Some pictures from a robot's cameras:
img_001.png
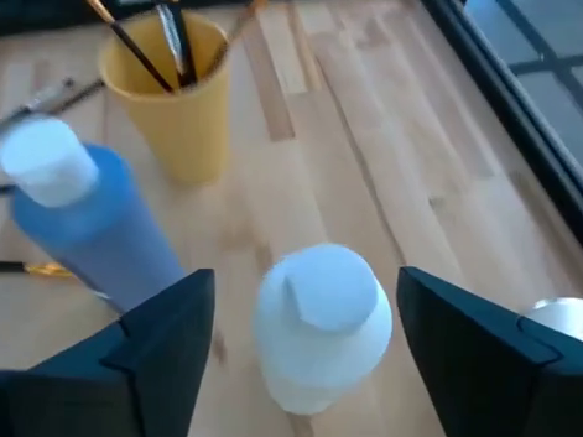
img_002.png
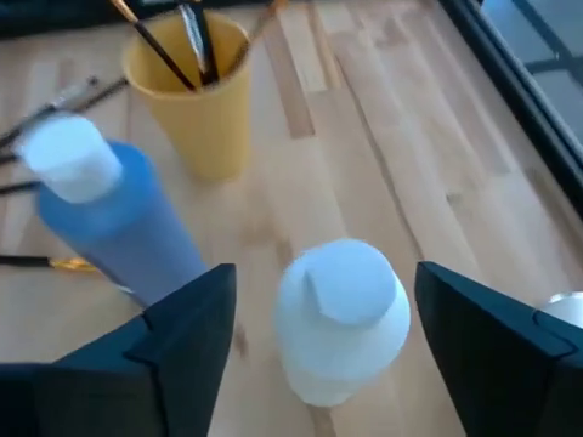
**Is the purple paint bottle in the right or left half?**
left

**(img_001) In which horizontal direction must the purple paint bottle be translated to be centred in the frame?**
right

